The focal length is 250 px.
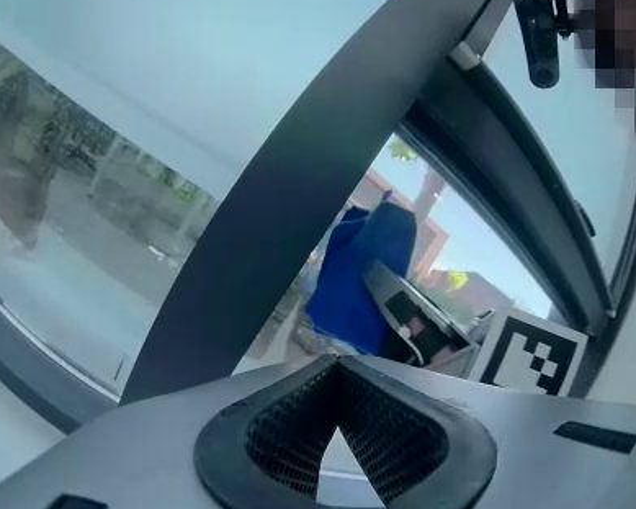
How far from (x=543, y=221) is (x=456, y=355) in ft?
1.068

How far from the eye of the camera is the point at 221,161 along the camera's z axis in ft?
0.855

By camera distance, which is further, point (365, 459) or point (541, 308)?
point (541, 308)

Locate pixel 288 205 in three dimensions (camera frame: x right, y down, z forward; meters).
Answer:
(-0.019, -0.031, 0.155)

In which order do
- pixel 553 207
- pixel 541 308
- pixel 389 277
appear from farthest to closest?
pixel 541 308 > pixel 553 207 > pixel 389 277

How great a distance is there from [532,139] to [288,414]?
402 millimetres

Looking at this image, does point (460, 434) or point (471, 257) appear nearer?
point (460, 434)

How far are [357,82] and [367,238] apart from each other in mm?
141

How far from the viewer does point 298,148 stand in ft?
0.492

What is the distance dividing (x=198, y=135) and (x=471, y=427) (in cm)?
31.9

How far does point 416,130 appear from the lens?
293 millimetres

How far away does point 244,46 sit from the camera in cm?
20.4

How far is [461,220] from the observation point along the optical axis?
384mm

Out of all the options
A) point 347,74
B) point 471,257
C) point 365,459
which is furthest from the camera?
point 471,257

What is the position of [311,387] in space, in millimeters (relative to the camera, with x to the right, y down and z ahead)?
(-3, 52, 91)

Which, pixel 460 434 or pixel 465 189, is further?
pixel 465 189

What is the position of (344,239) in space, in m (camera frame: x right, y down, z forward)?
(0.027, -0.015, 0.250)

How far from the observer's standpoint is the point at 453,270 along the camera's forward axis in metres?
0.422

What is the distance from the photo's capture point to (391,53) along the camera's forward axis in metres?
0.145

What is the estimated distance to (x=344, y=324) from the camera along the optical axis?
0.758 feet

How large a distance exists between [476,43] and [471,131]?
0.110 meters

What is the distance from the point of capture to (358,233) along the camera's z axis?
245mm

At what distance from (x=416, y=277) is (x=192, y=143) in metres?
0.392
